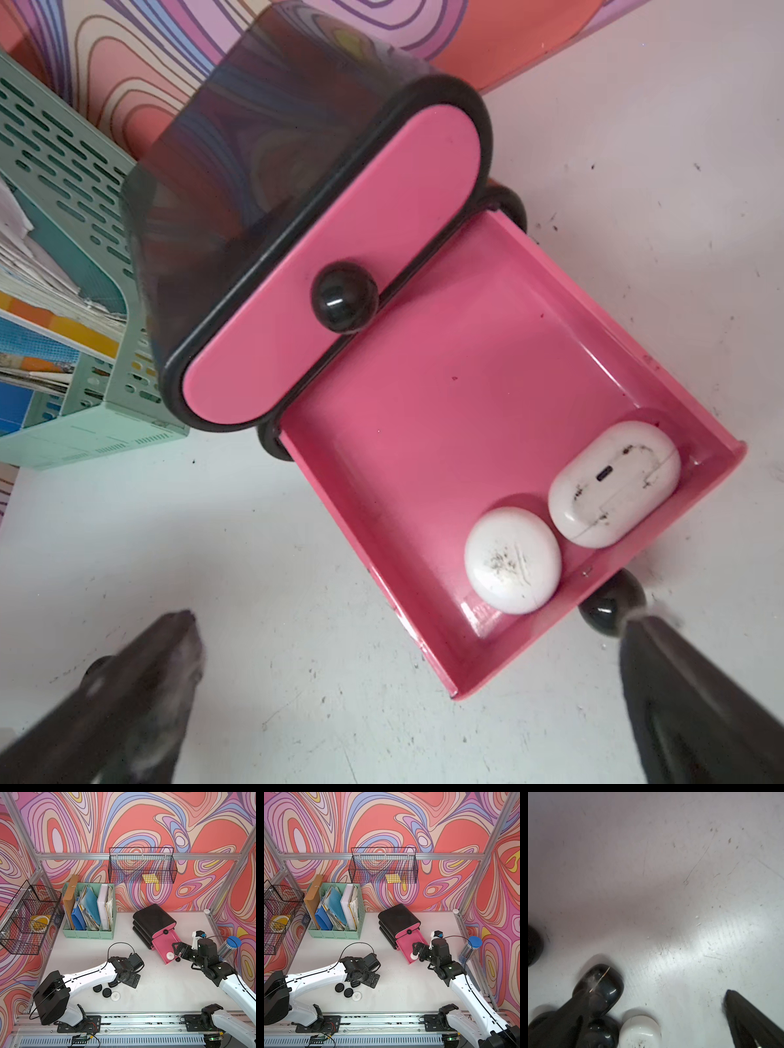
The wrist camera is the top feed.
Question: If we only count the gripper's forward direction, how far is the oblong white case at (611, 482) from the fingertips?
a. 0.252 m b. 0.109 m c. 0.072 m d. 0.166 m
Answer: b

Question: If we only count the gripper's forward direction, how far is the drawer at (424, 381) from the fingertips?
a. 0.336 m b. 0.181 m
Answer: b

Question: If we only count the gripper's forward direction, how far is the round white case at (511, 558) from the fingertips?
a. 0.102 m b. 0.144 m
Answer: a

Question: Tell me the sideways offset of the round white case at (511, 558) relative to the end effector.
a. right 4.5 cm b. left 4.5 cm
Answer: a

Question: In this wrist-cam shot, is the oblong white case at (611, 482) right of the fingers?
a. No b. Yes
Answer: b

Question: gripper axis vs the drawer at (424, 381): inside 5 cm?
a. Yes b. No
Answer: a

